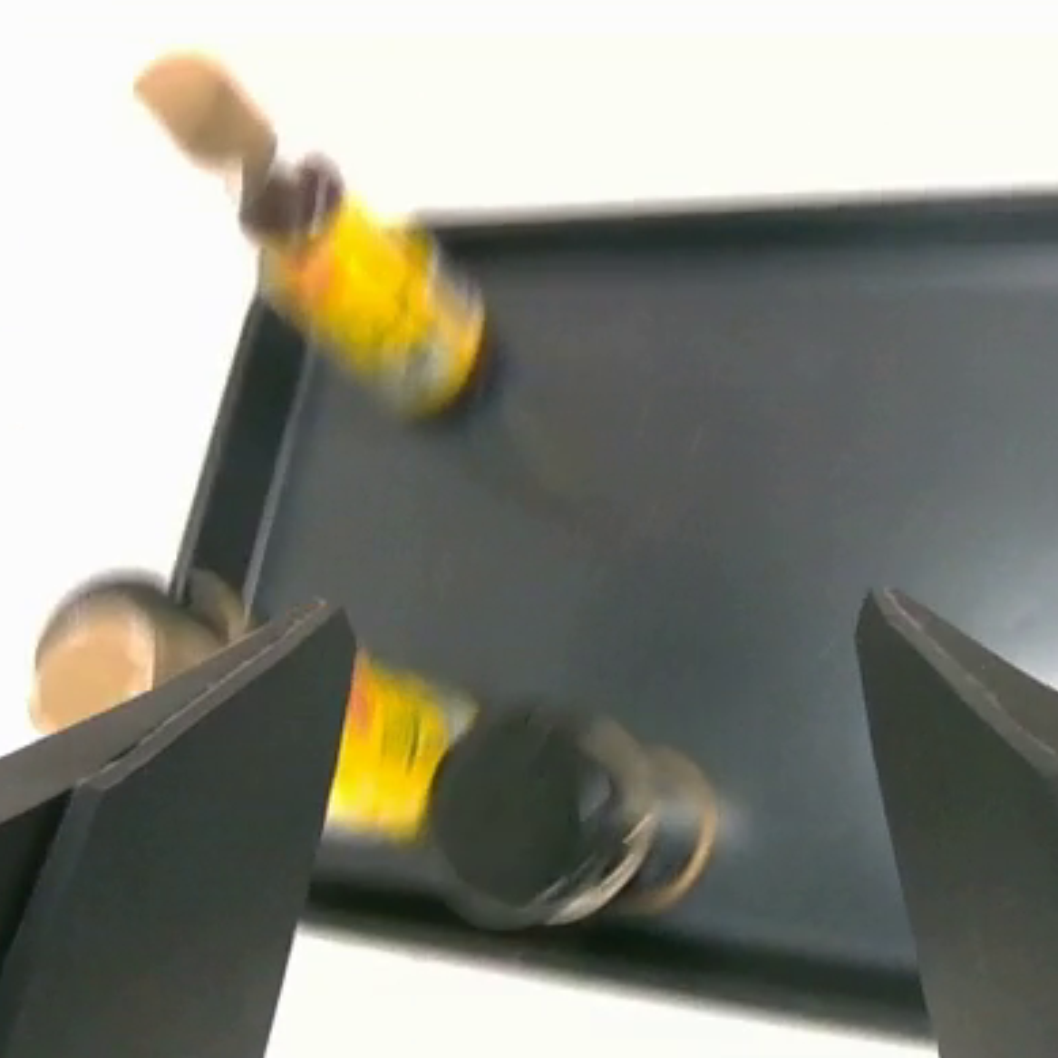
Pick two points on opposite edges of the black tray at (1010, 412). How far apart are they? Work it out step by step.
True size ≈ 23.7 cm
Edge pixels: (735, 211), (768, 1005)
Apparent size = √((768 − 735)² + (1005 − 211)²) = 795 px
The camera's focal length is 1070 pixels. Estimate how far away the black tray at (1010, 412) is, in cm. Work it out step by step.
Depth = focal length × true size ÷ apparent size = 1070 × 23.7 ÷ 795 = 31.9 cm
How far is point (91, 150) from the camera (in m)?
0.483
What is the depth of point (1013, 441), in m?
0.324
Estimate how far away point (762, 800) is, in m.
0.305
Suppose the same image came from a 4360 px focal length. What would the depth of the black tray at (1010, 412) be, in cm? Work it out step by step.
Depth = focal length × true size ÷ apparent size = 4360 × 23.7 ÷ 795 = 130.0 cm
